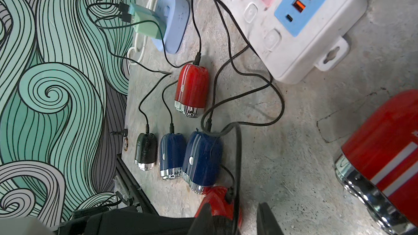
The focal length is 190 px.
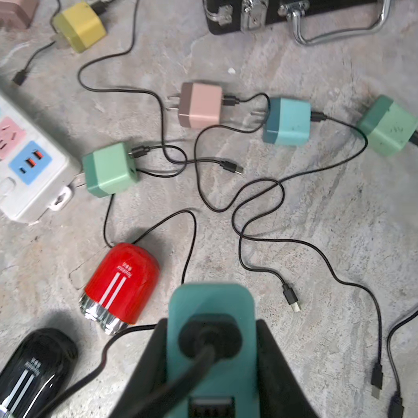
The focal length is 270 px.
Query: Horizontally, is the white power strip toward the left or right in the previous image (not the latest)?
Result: right
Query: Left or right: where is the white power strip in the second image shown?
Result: left
